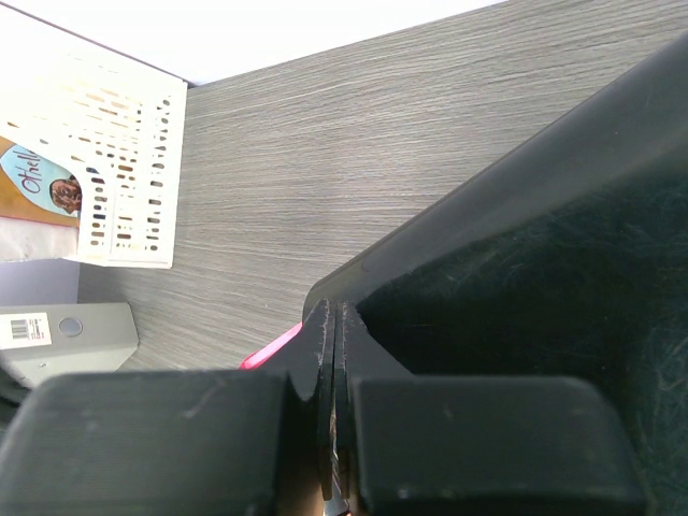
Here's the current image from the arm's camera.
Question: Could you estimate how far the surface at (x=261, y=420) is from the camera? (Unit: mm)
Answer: 34 millimetres.

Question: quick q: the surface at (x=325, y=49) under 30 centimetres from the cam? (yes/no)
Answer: no

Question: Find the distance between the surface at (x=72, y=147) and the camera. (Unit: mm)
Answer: The surface at (x=72, y=147) sits about 511 millimetres away.

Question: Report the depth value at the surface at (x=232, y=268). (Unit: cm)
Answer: Depth: 48.8 centimetres.

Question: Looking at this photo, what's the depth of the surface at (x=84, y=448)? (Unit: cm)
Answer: About 3.1 centimetres from the camera.

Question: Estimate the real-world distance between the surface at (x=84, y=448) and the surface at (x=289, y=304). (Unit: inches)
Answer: Estimated: 15.7 inches.

